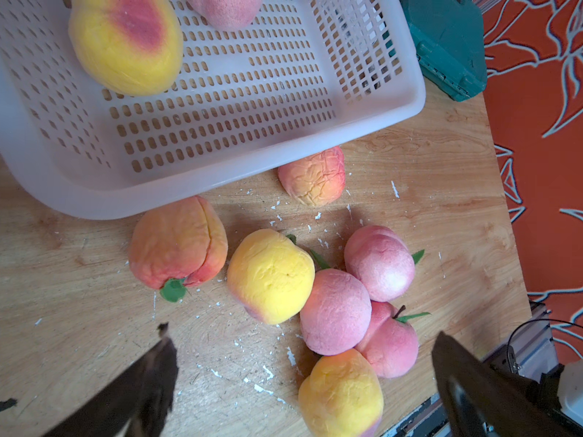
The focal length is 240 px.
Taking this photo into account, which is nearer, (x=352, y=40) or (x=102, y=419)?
(x=102, y=419)

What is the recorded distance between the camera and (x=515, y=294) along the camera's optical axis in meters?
0.52

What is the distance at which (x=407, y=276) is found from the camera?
26.2cm

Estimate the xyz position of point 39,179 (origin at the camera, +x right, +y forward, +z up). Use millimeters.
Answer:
(-116, 115, 17)

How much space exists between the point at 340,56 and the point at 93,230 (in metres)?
0.34

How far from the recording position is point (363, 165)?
0.36 m

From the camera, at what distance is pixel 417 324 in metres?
0.37

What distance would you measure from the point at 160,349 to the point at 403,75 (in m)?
0.33

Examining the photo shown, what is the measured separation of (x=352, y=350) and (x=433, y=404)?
9.24 inches

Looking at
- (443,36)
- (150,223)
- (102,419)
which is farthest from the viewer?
(443,36)

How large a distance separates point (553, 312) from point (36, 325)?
2.996ft

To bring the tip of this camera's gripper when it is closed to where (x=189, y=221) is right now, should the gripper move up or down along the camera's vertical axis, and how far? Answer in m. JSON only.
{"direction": "up", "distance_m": 0.046}

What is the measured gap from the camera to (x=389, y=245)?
26.4 cm

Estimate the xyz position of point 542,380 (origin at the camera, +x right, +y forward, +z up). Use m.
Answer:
(0.383, 0.372, -0.231)

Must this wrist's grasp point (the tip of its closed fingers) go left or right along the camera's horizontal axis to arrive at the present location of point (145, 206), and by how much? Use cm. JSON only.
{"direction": "left", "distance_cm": 8.2}

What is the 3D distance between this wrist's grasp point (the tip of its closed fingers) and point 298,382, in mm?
213

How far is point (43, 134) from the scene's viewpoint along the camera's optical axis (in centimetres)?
12.1

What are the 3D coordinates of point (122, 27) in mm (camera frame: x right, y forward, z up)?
(-113, 162, 119)

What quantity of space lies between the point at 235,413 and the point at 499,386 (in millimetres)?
243

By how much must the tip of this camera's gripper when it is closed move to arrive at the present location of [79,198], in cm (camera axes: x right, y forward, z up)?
(-10.6, 2.6, 5.7)

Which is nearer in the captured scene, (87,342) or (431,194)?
(87,342)

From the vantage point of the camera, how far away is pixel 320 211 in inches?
12.40

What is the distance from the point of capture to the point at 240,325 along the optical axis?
0.25 m

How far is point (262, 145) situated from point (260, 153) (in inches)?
4.67

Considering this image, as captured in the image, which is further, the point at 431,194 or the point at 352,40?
the point at 431,194

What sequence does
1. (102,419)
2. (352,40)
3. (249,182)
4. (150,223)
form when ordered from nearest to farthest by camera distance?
1. (102,419)
2. (150,223)
3. (249,182)
4. (352,40)

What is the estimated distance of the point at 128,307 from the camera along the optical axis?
211 mm
